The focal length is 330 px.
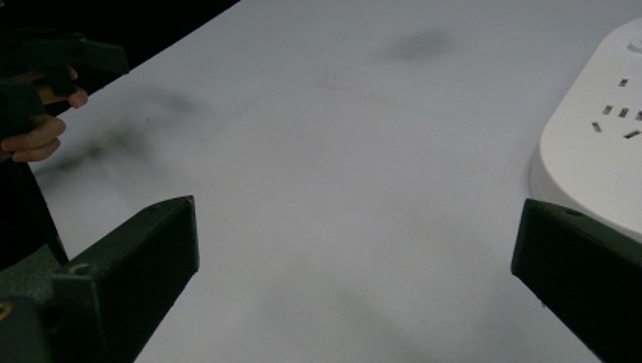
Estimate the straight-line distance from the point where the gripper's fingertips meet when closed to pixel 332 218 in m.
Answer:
0.101

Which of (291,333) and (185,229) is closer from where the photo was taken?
(185,229)

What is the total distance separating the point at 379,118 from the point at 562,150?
130mm

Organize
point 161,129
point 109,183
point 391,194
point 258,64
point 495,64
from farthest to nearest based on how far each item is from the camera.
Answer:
1. point 258,64
2. point 161,129
3. point 109,183
4. point 495,64
5. point 391,194

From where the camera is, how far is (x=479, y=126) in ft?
0.732

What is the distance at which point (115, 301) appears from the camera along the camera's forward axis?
0.059 metres

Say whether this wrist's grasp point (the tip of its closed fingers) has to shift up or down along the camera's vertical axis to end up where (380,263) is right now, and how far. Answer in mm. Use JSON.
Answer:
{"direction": "down", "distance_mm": 39}

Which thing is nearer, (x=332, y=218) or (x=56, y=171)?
(x=332, y=218)

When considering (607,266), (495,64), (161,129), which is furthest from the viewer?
(161,129)

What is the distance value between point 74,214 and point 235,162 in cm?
16.8

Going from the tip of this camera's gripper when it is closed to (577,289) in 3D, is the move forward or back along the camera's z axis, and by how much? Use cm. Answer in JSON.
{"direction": "back", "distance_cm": 4.2}

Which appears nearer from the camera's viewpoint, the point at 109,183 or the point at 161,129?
the point at 109,183

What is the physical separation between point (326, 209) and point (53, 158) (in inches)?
15.15

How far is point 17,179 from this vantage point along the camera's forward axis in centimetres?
34.7

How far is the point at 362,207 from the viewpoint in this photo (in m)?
0.210

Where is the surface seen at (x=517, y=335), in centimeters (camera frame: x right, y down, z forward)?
(8.5, 6.6, 14.1)

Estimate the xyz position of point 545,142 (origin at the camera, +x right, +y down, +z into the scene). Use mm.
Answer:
(113, -19, 164)

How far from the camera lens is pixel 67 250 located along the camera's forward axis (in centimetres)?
27.6

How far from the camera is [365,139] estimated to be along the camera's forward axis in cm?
25.0

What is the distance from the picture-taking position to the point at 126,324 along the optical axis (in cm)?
6.1

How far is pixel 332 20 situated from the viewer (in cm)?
41.1

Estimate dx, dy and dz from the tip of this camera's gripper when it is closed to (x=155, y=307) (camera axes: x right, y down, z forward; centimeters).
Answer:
(-4.4, 2.1, -4.2)

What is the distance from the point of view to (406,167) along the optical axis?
0.724 ft

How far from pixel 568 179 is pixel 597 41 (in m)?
0.165

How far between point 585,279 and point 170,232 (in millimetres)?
91

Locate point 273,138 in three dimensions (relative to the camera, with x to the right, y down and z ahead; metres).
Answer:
(-0.041, -0.038, 0.289)

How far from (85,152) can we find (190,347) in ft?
1.038
